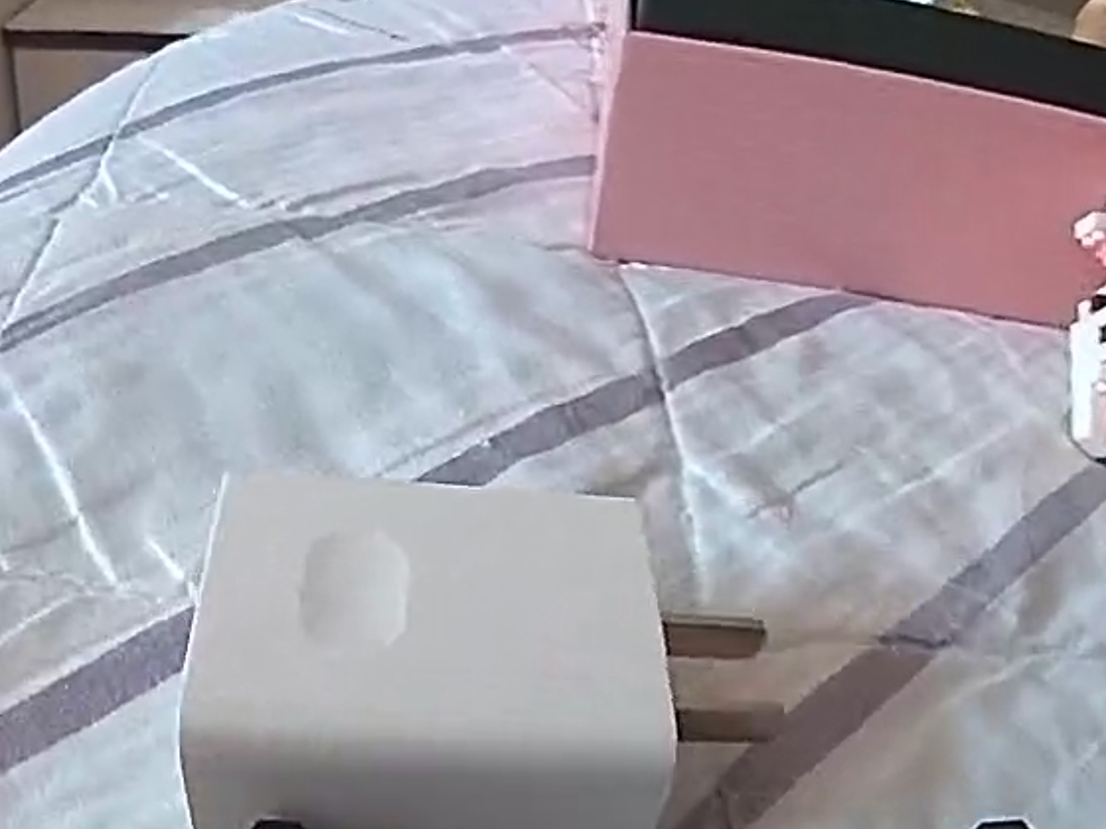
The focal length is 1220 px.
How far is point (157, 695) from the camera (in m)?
0.13
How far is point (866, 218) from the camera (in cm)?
22.2
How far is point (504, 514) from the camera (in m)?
0.14
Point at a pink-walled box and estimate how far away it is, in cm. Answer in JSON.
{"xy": [783, 125], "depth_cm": 21.0}
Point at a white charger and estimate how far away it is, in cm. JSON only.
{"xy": [411, 668], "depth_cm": 11.8}
